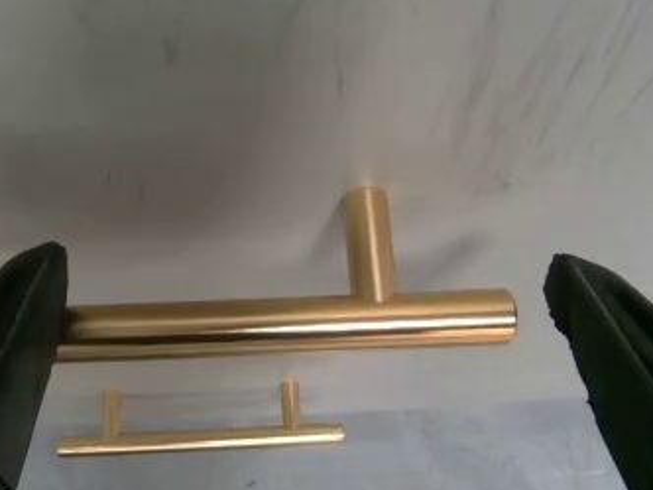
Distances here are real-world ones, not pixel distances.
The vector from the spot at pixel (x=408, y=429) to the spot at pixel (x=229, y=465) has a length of 6 in.
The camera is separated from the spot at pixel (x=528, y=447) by 22 in.
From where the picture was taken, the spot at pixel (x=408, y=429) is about 21 in away.
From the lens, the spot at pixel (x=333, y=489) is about 20 in away.
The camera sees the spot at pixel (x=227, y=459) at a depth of 20 in.
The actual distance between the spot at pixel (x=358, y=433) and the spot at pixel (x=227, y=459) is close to 4 in.
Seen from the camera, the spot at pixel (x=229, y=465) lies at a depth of 20 in.
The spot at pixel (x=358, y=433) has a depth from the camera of 21 in.
